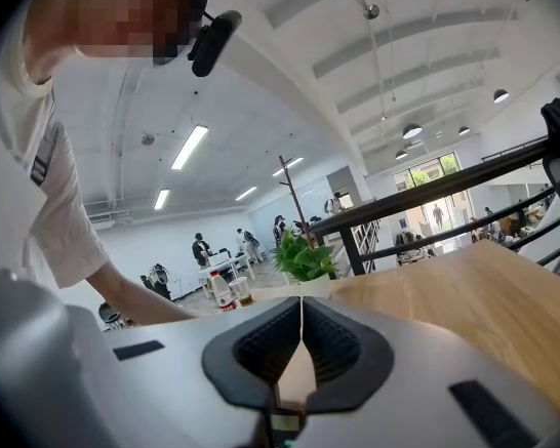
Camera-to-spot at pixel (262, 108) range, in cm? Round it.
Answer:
About 306 centimeters from the camera.
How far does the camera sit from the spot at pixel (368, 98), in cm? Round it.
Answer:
Close to 306 centimeters.
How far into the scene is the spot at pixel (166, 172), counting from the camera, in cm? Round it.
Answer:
Maybe 406 centimeters.
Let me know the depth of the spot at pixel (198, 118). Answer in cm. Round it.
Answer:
About 272 centimeters.
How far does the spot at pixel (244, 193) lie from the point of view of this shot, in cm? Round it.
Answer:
Maybe 655 centimeters.
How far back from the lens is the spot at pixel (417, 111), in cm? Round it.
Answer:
About 360 centimeters.
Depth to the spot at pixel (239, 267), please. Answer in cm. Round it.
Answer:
Approximately 656 centimeters.
